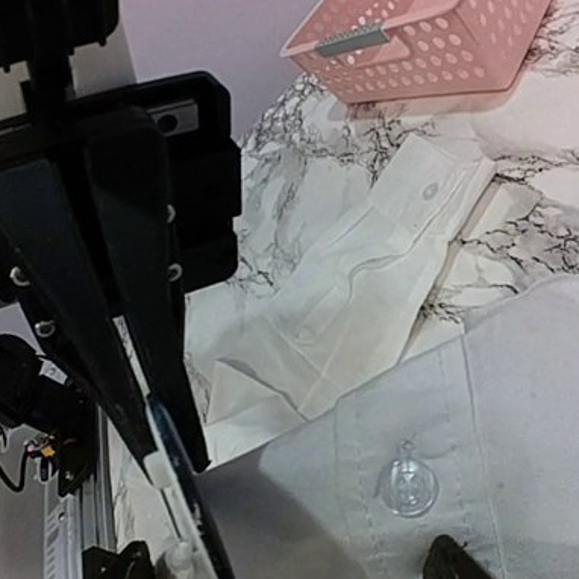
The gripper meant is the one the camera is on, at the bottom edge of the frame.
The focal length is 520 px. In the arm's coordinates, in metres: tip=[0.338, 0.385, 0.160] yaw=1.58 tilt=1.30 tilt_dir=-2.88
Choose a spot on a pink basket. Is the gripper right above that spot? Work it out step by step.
Pink basket: pixel (429, 14)
Where the gripper would land: (289, 565)
Offset right in the picture ~ 0.088 m
Offset up in the picture ~ 0.297 m
Picture right, in the arm's axes = (cos(yaw), sin(yaw)) = (cos(1.58), sin(1.58)) = (-0.009, 1.000)
Picture up, in the arm's axes = (-sin(yaw), cos(yaw)) = (-1.000, -0.009)
Move = offset right * picture right + offset up * picture up = 0.088 * (-0.009, 1.000) + 0.297 * (-1.000, -0.009) = (-0.298, 0.085) m
New position = tip + move = (0.338, 0.385) + (-0.298, 0.085) = (0.040, 0.470) m
Distance to move = sqrt((-0.298)**2 + 0.085**2) = 0.310 m
Lined up (within 0.02 m)? 0.310 >= 0.02, so no
